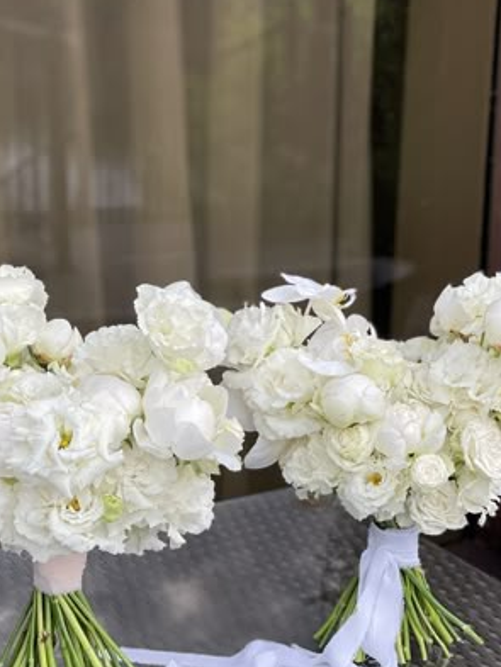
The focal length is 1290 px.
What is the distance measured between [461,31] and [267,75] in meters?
0.45

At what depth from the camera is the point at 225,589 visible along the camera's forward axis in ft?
5.41

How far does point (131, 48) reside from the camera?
95.4 inches

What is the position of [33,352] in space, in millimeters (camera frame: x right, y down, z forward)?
(-213, 18, 1265)

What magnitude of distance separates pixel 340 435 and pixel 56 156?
1.28 meters

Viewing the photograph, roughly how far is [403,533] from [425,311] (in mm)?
1532

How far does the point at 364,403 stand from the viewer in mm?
1255

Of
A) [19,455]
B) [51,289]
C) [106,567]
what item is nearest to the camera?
[19,455]

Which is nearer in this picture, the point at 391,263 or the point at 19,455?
the point at 19,455

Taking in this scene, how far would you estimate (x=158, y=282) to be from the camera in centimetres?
257

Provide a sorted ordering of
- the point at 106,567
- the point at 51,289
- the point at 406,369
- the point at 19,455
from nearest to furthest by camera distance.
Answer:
the point at 19,455 < the point at 406,369 < the point at 106,567 < the point at 51,289

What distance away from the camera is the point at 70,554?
1.26m

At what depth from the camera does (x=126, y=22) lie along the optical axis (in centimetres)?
241

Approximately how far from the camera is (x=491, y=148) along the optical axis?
2.74 m

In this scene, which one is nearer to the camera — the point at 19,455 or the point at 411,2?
the point at 19,455

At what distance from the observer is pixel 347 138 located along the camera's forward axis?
2722 mm

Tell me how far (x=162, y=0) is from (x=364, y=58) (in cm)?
48

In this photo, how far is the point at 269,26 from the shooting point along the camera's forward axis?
256cm

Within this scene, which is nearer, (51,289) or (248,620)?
(248,620)

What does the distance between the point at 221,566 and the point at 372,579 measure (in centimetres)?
34

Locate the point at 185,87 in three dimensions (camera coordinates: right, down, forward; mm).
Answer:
(-125, -475, 2498)

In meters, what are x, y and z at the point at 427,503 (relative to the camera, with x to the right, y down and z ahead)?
(0.18, 0.17, 1.33)

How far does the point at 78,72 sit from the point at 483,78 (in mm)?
873
